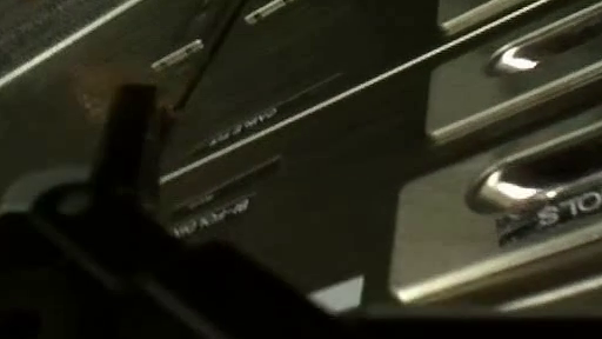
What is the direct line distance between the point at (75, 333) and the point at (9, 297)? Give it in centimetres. About 1.1 centimetres apart.
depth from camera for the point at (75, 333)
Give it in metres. About 0.119 metres from the camera.
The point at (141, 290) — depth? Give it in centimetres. 9.3 centimetres.
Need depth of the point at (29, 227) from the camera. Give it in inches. Maybe 4.5 inches.
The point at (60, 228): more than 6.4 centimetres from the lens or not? yep
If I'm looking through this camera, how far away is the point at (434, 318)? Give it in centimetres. Maybe 10.0 centimetres.
